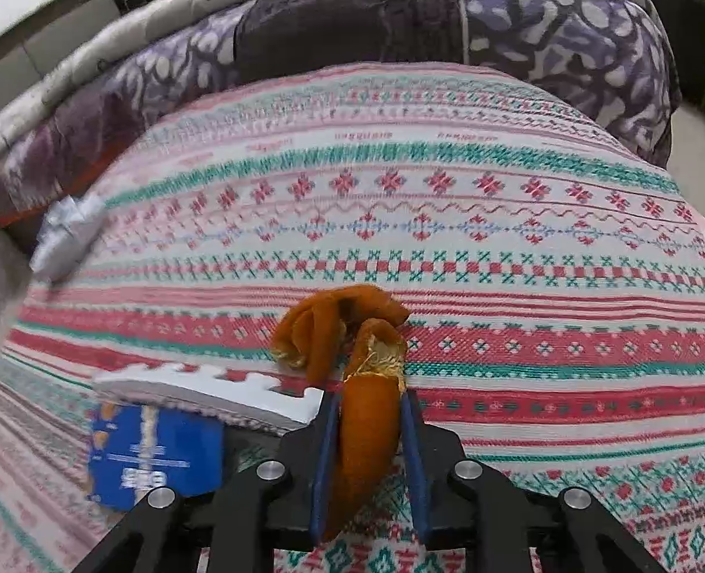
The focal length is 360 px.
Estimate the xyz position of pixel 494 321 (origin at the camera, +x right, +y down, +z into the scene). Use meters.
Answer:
(0.063, 0.015, 0.150)

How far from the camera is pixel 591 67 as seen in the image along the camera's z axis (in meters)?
0.266

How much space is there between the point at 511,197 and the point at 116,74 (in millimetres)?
626

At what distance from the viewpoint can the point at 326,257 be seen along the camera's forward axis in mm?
191

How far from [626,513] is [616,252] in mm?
130

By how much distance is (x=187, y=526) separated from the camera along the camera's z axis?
0.201ft

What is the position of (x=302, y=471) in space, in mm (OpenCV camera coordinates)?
(-13, 45, 79)

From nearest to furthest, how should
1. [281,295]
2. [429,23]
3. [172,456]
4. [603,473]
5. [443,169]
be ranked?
[603,473] < [172,456] < [281,295] < [443,169] < [429,23]

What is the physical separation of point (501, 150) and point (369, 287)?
135 millimetres

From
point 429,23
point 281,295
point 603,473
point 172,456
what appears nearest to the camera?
point 603,473

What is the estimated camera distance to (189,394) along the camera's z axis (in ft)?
0.452

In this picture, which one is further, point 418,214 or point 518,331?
point 418,214

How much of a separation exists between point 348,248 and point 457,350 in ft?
0.262

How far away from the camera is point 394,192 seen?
0.203 meters

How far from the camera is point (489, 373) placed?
0.139 metres

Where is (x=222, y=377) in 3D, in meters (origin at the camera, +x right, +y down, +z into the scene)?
(-0.060, 0.041, 0.154)

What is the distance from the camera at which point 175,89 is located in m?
0.392

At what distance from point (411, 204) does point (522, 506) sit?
0.541 ft

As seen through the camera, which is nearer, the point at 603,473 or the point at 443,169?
the point at 603,473

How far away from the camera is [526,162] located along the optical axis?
0.198 m

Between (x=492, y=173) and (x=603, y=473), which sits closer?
(x=603, y=473)

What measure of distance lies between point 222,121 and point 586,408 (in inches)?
14.53

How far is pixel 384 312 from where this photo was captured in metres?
0.151
